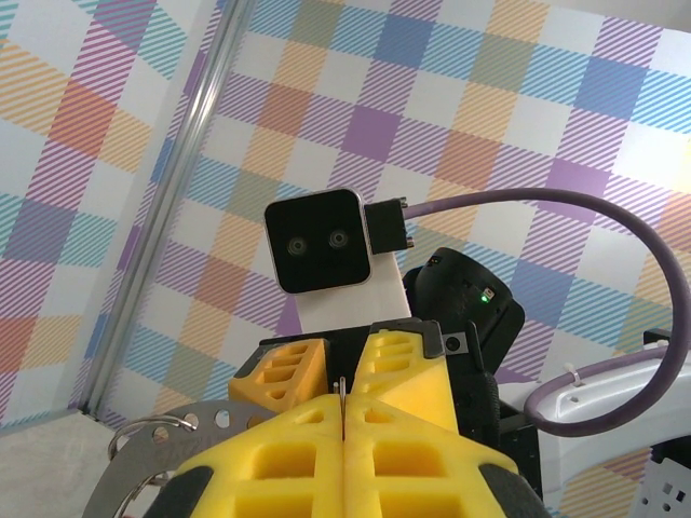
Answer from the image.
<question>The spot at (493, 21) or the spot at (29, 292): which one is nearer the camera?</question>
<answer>spot at (29, 292)</answer>
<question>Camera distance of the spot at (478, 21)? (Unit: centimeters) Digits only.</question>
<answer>74.2</answer>
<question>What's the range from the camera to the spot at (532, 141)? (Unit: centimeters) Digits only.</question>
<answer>70.5</answer>
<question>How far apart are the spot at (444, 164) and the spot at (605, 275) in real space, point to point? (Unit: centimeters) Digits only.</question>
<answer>31.3</answer>
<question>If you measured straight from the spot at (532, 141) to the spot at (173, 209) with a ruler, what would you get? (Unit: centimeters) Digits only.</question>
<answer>66.9</answer>
